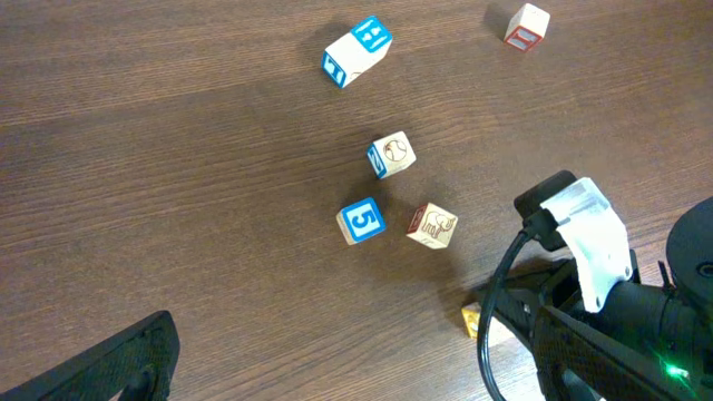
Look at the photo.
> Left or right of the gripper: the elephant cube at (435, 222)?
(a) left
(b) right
b
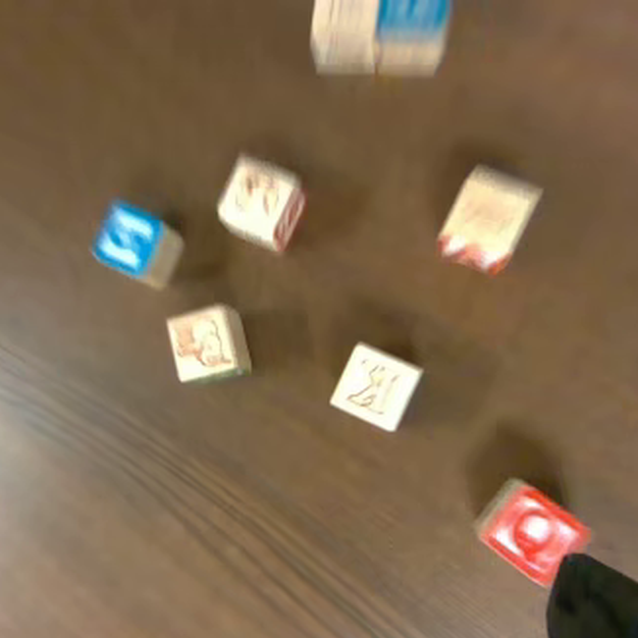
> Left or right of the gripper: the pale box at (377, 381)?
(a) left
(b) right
b
